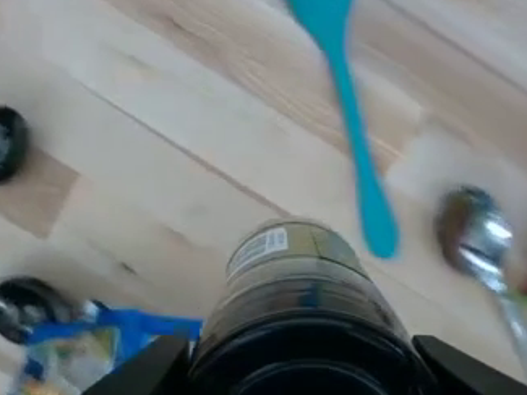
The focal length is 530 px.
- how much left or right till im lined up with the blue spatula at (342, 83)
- 1.5 in right.
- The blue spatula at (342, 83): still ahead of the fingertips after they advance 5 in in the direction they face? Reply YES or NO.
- YES.
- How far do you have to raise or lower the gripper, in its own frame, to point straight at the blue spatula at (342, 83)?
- 1.9 in up.
